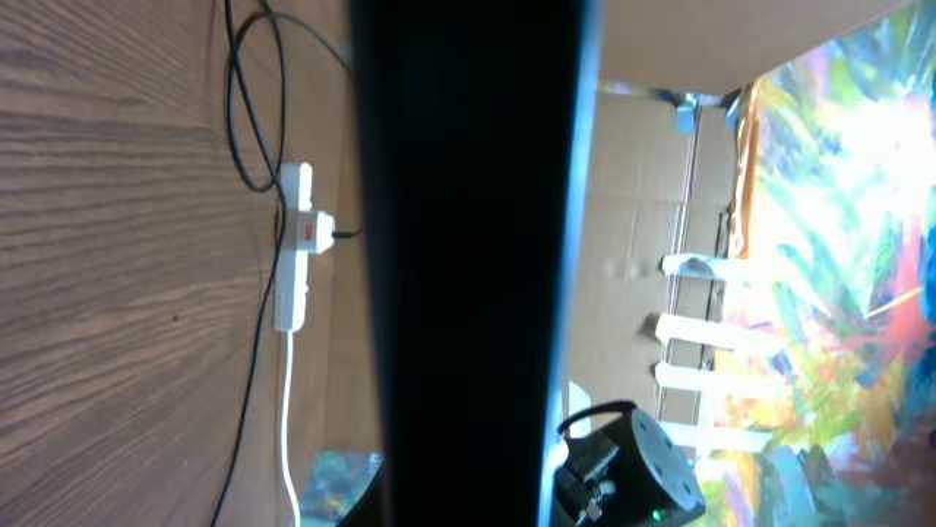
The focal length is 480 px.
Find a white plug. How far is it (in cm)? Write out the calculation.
Pixel: (310, 224)
Endpoints: (301, 323), (308, 164)
Size in pixels = √((308 − 301)² + (323 − 164)²) = 159 px
Actual size ≈ 19.8 cm
Depth = focal length × actual size / size in pixels = 480 × 19.8 / 159 = 59.8 cm
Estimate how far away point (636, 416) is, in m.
0.271
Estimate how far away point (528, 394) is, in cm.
6.1
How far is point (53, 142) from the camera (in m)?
0.213
